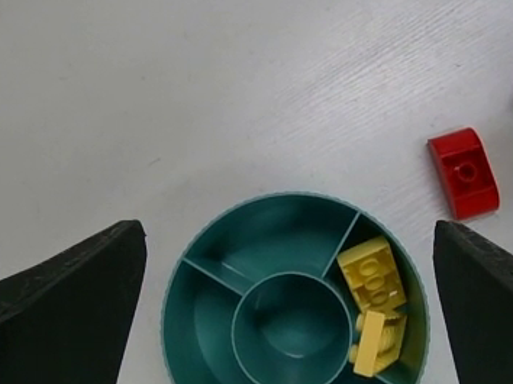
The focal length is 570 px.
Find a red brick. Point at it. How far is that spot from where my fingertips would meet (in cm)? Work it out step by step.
Where the fingertips would meet: pixel (284, 232), depth ≈ 14.9 cm
Red brick: pixel (464, 173), depth ≈ 39.6 cm
Forward = object depth − fingertip depth = 39.6 − 14.9 = 24.7 cm
Right of the fingertips ≈ 11.6 cm
Down from the fingertips ≈ -1.4 cm
Straight-line distance = √(forward² + right² + down²) = √(24.7² + 11.6² + (-1.4)²) = 27.3 cm
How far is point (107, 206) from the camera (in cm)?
41.7
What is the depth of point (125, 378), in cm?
40.2
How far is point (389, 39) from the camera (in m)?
0.425
